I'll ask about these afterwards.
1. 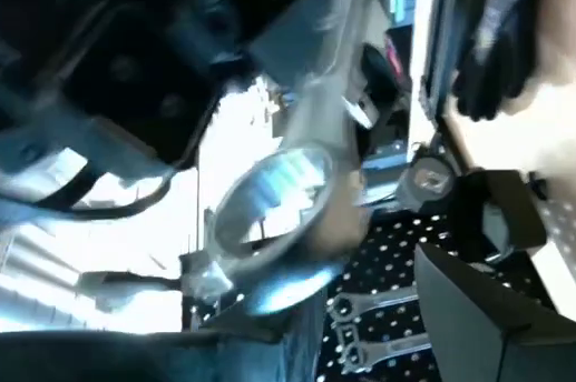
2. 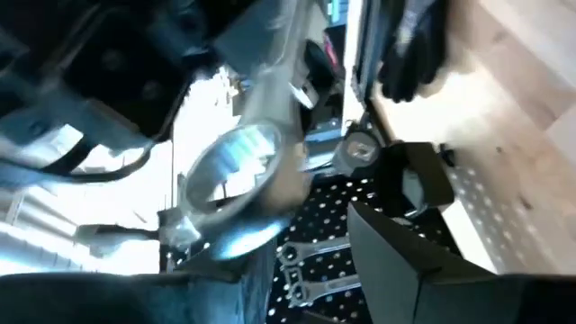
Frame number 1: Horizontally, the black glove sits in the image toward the right.
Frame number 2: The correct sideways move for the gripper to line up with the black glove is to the right.
